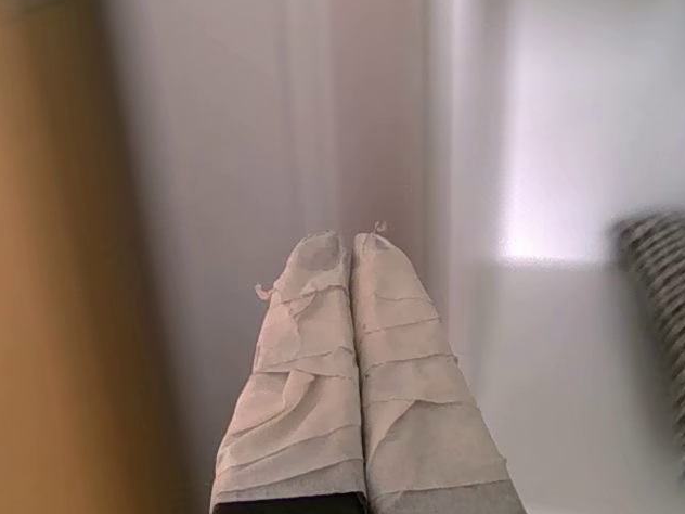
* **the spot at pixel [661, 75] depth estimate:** 782 mm.
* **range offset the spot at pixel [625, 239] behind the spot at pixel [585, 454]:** 259 mm.
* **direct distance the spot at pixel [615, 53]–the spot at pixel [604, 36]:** 22 mm.
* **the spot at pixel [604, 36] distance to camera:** 779 mm.
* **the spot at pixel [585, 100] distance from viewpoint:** 812 mm.
